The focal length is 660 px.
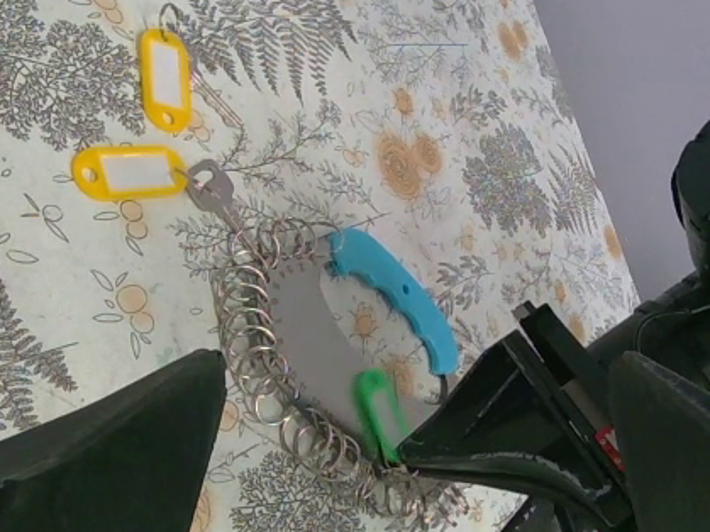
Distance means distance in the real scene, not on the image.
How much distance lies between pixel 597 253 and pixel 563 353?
412 millimetres

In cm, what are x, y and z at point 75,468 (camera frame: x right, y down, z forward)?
(-3.7, 2.7, 9.2)

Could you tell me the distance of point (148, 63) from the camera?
30.0 centimetres

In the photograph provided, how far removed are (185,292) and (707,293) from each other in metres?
0.214

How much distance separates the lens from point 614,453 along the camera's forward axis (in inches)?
9.29

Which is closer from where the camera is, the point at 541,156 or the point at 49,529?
the point at 49,529

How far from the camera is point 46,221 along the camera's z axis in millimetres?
249

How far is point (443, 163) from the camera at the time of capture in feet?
1.539

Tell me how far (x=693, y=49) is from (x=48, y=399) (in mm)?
716

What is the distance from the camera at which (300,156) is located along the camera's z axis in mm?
360

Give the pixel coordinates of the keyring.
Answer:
[380,412]

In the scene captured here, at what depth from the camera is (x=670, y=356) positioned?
0.828 ft

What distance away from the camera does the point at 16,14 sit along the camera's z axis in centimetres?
26.5

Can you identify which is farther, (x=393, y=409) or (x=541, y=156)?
(x=541, y=156)

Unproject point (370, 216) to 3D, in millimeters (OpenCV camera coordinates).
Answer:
(10, -29, 390)

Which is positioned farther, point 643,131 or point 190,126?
point 643,131

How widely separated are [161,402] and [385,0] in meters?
0.418

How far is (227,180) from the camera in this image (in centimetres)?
31.5
